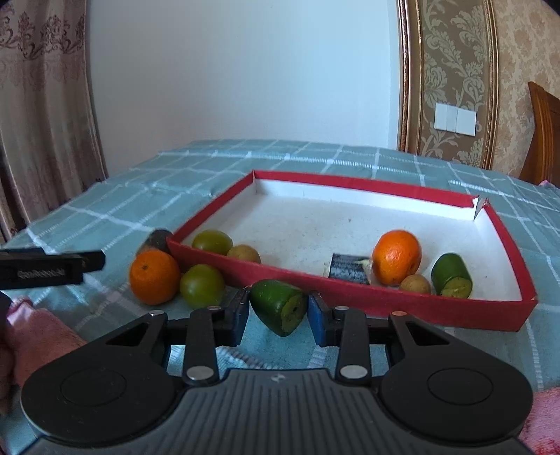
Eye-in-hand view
Query: Is point 98,204 further away from the camera than point 53,273?
[1] No [2] Yes
Result: 2
Query: Is point 249,142 further away from the camera than point 139,267?
[1] Yes [2] No
Result: 1
Query: Is point 132,425 further away from the camera than point 445,209?
[1] Yes [2] No
Result: 2
Query: Please tell me the depth of point 71,267 as seen from the camera.
[1] 62 mm [2] 124 mm [3] 248 mm
Result: 2
Query: How far off is point 132,425 from point 139,267?
[1] 87 mm [2] 158 mm
Result: 2
Query: What's the length of the vector from point 53,273 to point 249,142?
[1] 1001 mm [2] 212 mm [3] 355 mm [4] 596 mm
Result: 4
